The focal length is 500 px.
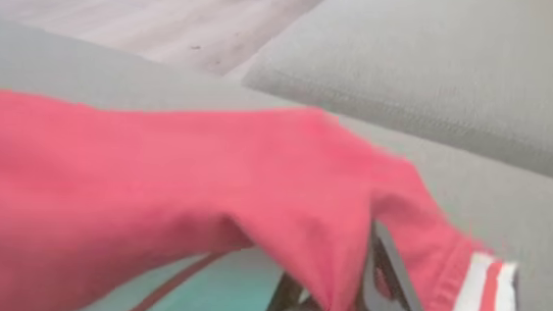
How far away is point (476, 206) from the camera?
0.34 meters

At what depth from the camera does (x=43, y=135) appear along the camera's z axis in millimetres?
295

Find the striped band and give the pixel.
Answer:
(482, 299)

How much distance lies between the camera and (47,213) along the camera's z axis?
0.21 m

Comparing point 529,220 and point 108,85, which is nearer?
point 529,220

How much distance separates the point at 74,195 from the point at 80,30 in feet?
4.58

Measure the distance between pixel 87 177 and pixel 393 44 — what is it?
19.94 inches

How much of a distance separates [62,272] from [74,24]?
1.49 metres

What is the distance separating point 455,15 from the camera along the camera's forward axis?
83.0 cm

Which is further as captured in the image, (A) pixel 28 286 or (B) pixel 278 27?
(B) pixel 278 27

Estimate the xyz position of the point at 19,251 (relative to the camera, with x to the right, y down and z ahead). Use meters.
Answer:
(-0.100, 0.038, 0.207)

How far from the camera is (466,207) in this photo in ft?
1.10

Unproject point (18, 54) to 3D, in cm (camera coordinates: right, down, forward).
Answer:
(-21.3, -8.3, 45.2)

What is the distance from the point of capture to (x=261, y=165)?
0.29 metres

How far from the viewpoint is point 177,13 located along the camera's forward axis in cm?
176.2

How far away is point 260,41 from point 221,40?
12.4cm

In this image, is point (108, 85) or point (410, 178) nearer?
point (410, 178)

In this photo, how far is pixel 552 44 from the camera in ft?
2.65
